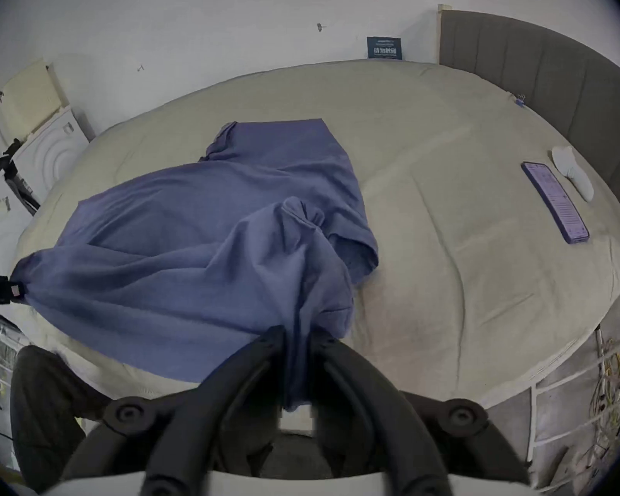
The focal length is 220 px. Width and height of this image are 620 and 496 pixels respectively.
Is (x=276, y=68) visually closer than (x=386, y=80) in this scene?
No

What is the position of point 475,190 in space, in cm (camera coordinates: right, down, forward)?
(21.1, -6.8, 22.2)

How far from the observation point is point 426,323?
15.7 centimetres

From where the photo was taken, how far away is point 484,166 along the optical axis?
0.24 meters

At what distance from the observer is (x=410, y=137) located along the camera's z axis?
0.954 ft

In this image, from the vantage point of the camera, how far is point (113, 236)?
0.22 m

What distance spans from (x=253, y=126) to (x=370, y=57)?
37.37 inches

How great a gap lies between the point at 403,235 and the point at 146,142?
0.68m

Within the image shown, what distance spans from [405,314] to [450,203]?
5.59 inches

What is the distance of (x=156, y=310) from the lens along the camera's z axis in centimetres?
16.1

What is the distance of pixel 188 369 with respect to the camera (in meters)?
0.14

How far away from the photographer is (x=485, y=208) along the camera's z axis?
0.679ft

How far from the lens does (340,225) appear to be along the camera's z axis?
190mm

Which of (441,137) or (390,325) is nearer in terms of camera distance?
(390,325)

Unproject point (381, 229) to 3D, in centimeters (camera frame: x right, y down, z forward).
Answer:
(7.1, -1.8, 21.1)

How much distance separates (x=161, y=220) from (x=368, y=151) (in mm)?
287

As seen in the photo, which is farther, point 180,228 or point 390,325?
point 180,228

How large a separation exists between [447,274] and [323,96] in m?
0.47

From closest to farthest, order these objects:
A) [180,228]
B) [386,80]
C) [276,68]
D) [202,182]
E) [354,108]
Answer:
[180,228] < [202,182] < [354,108] < [386,80] < [276,68]

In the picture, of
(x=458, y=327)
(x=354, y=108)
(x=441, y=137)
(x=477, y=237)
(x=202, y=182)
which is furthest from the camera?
(x=354, y=108)

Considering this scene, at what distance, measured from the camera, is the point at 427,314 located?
161mm

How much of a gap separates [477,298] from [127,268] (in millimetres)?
343

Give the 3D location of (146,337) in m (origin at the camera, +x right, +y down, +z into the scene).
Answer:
(-0.141, 0.081, 0.148)
